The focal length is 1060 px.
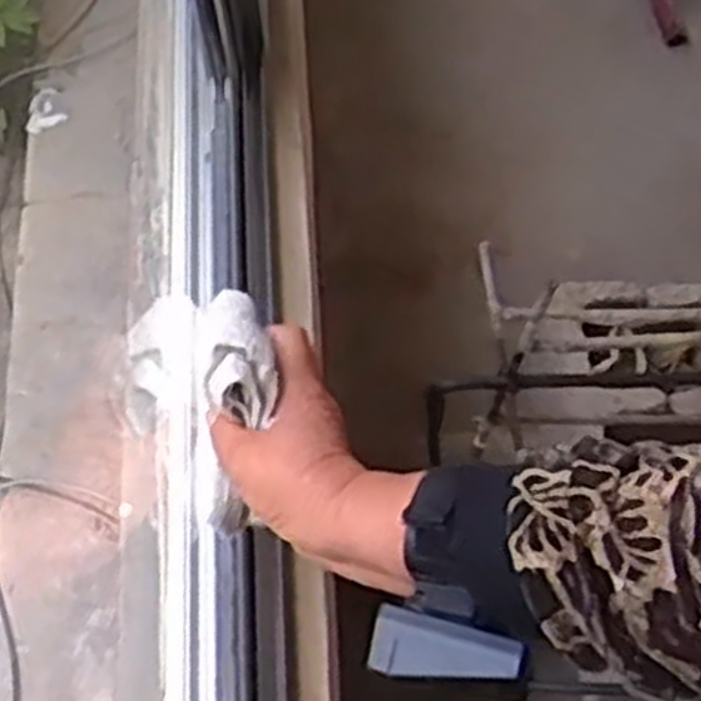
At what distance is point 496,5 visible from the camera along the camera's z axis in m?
1.666

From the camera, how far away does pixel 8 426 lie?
151.8cm

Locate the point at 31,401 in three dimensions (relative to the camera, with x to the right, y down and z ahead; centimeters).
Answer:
(-46.5, 7.3, 153.9)

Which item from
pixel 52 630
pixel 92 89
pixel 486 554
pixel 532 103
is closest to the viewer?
pixel 486 554

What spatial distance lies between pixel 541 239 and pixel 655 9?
0.404 meters

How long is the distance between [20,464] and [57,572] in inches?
6.24

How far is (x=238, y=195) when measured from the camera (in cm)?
77.4

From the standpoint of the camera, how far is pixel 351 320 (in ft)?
4.596

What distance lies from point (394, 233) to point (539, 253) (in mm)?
213

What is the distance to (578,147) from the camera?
1.560 meters

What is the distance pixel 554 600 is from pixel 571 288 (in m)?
0.638

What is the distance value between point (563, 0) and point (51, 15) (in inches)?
34.78

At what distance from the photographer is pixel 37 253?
164.6 cm

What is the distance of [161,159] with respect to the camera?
851mm

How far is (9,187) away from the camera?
5.859 ft

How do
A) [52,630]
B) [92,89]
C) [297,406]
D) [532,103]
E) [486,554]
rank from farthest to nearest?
1. [92,89]
2. [532,103]
3. [52,630]
4. [297,406]
5. [486,554]

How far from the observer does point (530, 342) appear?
2.488 ft

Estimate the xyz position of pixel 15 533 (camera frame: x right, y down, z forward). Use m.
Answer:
(-0.468, 0.254, 1.486)

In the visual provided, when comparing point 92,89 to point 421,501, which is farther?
point 92,89

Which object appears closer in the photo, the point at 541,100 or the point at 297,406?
the point at 297,406

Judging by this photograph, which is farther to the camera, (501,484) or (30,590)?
(30,590)

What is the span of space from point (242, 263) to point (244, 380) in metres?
0.249

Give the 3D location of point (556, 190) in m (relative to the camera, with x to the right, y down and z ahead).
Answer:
(0.298, -0.234, 1.547)
